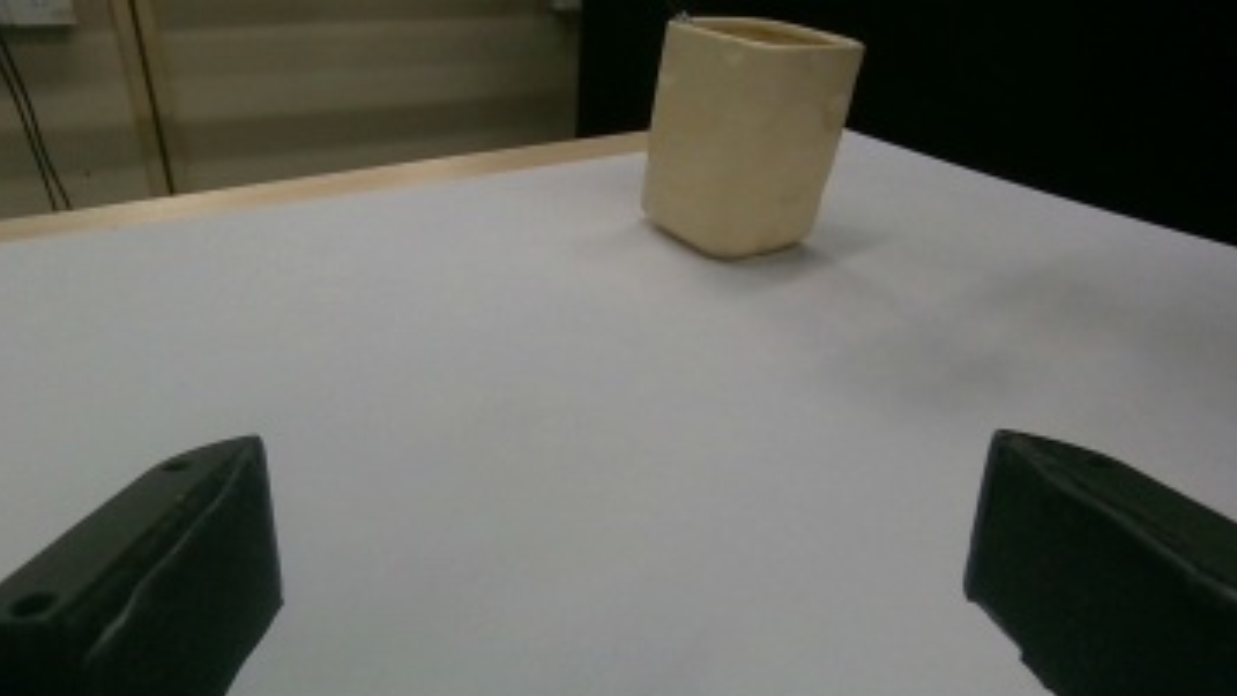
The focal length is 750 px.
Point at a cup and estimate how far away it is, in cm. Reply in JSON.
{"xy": [750, 129], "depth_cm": 36.5}
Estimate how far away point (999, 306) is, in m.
0.395
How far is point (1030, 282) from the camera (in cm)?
42.4
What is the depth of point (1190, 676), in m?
0.064
